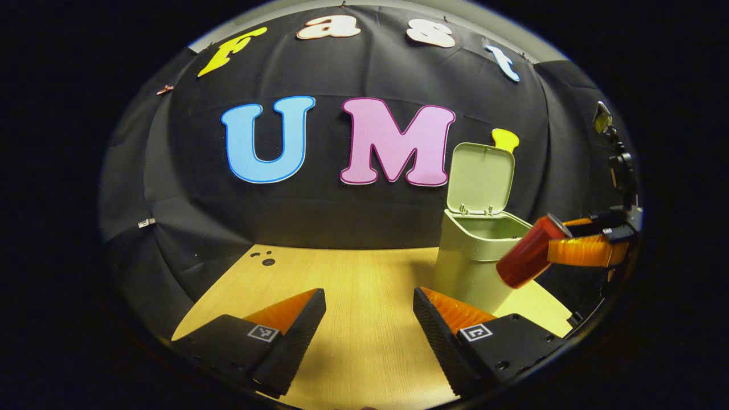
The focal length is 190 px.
Query: Could you estimate how far pixel (449, 101) is from the camera? No need to be exact.
Result: 456 mm
Query: what depth is pixel (393, 337) at
No need to be exact.
Result: 311 mm
Query: which is deeper pixel (508, 203) or pixel (457, 203)
Result: pixel (508, 203)
Query: I want to know how far pixel (496, 138) is from the camera. No need to be exact.
Result: 495 mm
